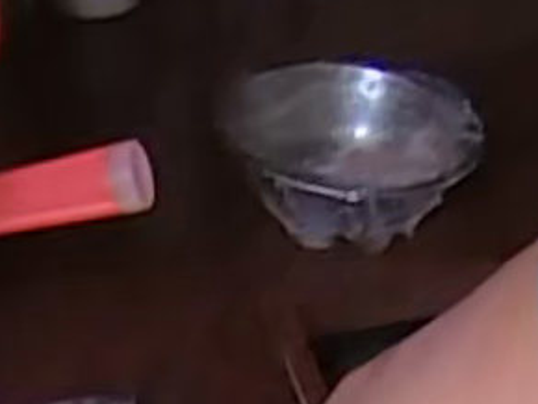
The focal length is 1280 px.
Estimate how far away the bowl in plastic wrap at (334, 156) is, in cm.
85.4
